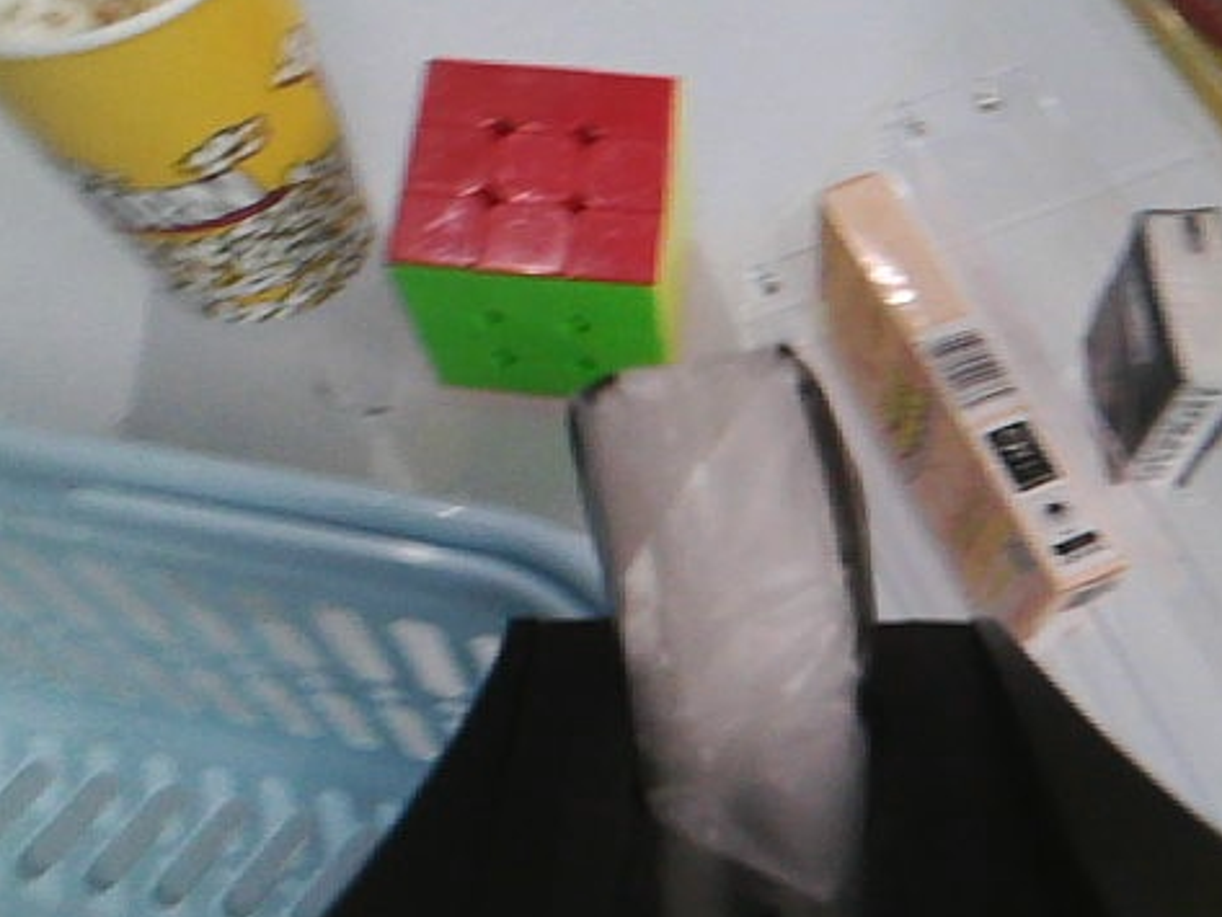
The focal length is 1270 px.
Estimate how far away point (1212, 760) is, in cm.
43.0
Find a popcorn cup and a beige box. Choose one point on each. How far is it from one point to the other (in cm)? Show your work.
Popcorn cup: pixel (179, 102), depth ~ 36.9 cm
Beige box: pixel (1016, 528), depth ~ 37.7 cm
Gap across the image ~ 27.3 cm
Depth gap = 37.7 - 36.9 = 0.8 cm
Straight-line distance = sqrt(gap across the image**2 + depth gap**2) = sqrt(27.3**2 + 0.8**2) = 27.3 cm
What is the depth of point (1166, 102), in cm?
55.0
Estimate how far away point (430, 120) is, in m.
0.430
